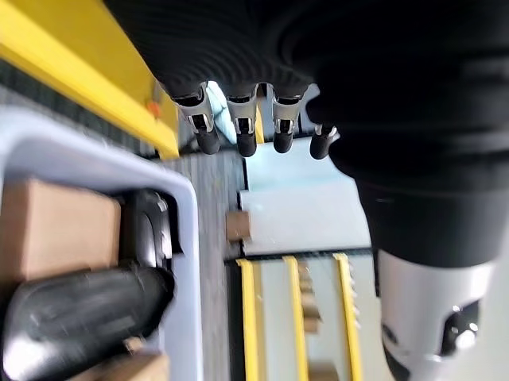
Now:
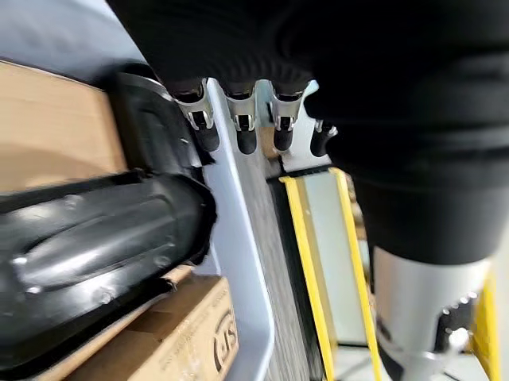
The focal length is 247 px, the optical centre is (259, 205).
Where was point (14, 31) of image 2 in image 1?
[77, 168]
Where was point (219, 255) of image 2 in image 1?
[165, 335]
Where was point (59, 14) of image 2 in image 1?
[109, 165]
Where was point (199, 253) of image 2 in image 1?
[149, 331]
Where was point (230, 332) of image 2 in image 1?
out of view
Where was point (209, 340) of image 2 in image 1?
out of view
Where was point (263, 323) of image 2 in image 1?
out of view
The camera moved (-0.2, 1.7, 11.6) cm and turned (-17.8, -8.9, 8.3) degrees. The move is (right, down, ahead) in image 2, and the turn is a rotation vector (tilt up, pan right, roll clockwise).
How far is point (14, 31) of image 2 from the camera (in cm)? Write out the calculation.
Match in image 1: (77, 168)
Lens distortion: too large to triangulate
Depth by eye ~ 16.0 cm
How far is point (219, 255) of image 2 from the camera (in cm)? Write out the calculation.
Match in image 1: (165, 335)
Lens distortion: small
Without the rotation = (165, 335) rotated by (17.8, 8.9, -8.3) degrees = (226, 253)
Disparity in x = 226 - 219 = 7 px, too small to triangulate
Depth by eye ~ 43.1 cm
